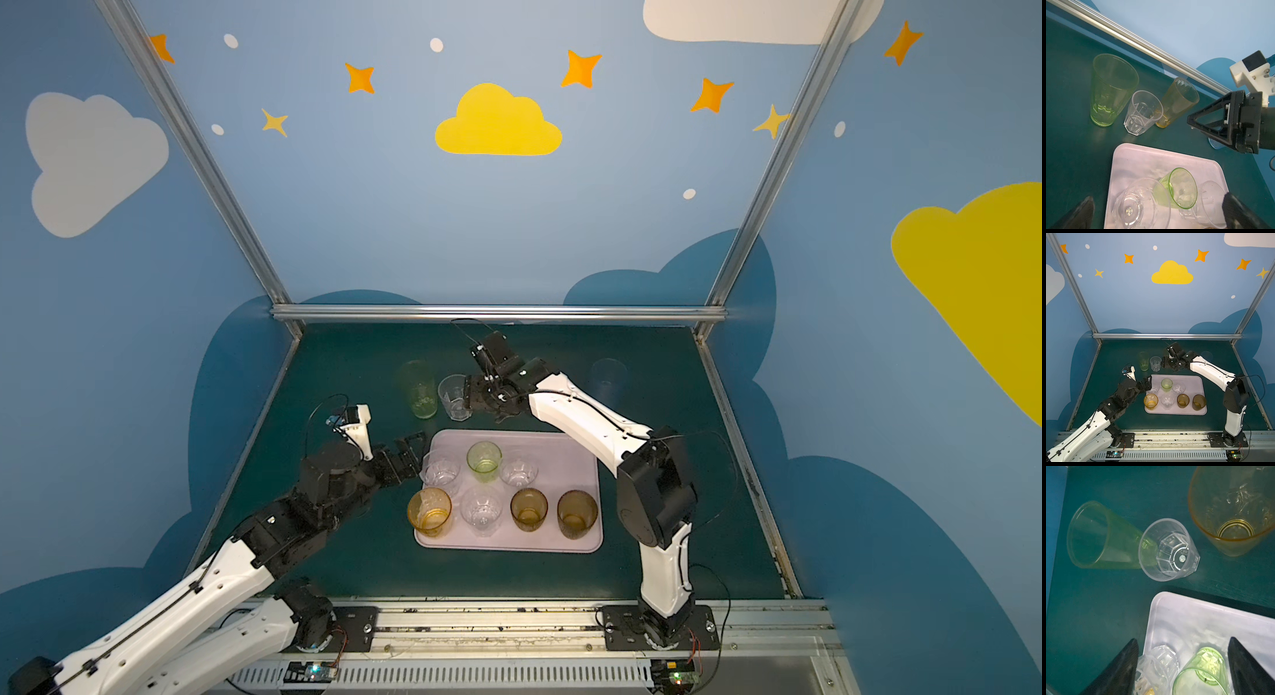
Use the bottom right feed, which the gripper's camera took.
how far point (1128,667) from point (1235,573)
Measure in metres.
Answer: Just about 0.204 m.
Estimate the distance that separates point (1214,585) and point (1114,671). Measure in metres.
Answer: Looks like 0.198 m.
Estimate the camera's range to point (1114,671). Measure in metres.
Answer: I'd estimate 0.072 m.
